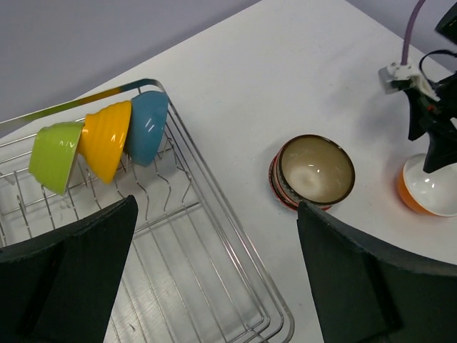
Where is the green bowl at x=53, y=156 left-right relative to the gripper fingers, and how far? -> Left by 214mm.
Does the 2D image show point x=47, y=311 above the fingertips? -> Nope.
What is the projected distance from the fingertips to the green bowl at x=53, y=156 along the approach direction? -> 152mm.
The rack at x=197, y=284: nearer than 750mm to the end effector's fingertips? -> Yep.
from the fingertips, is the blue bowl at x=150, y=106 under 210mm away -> Nope.
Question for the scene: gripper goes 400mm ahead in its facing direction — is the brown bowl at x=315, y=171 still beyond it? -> Nope.
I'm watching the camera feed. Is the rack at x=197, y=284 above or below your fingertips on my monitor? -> Below.
